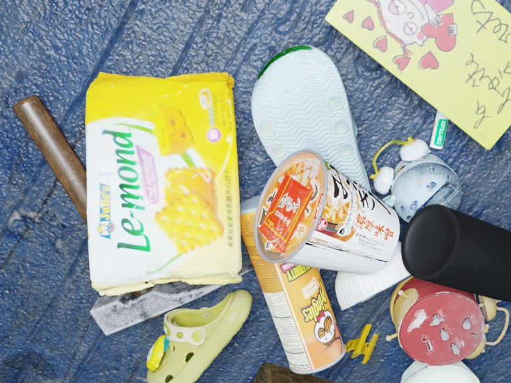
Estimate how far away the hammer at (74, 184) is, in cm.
76.0
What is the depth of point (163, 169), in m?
0.663
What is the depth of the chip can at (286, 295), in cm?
77.8
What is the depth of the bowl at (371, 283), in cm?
78.4
